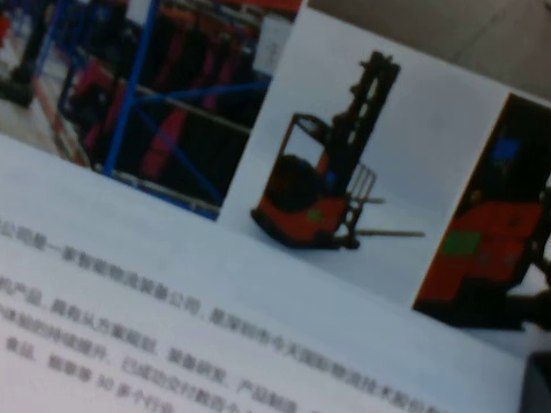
### i need the depth for the spot at pixel (390, 352)
No need to be exact. Spell it out.
five inches

### So how far away from us is the spot at pixel (239, 158) in this picture? No need to be exact. Spell it out.
five inches

### So how far away from us is the spot at pixel (499, 241) in this picture? No need to be exact. Spell it out.
five inches

